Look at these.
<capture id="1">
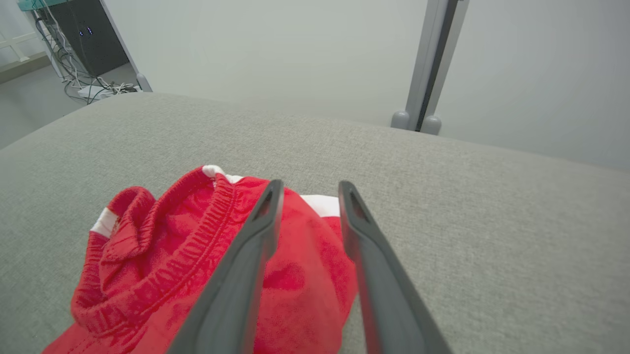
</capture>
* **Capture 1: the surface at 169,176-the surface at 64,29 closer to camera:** The surface at 169,176.
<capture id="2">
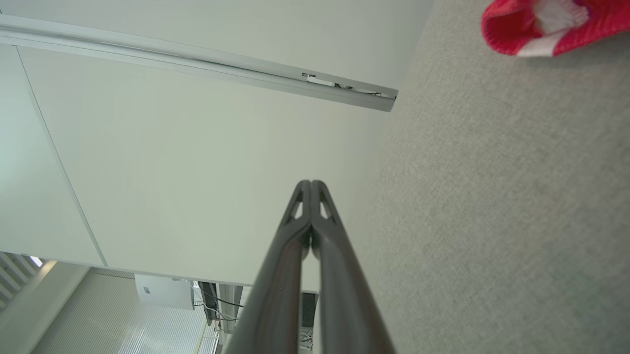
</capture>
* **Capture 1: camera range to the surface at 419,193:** 22.2 centimeters.
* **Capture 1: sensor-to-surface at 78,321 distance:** 11.8 centimeters.
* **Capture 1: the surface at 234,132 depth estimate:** 32.4 centimeters.
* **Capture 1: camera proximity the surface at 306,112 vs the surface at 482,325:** The surface at 482,325.
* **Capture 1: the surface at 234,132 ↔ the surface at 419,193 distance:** 23.9 centimeters.
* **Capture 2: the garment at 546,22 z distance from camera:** 12.4 centimeters.
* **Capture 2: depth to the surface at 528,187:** 13.7 centimeters.
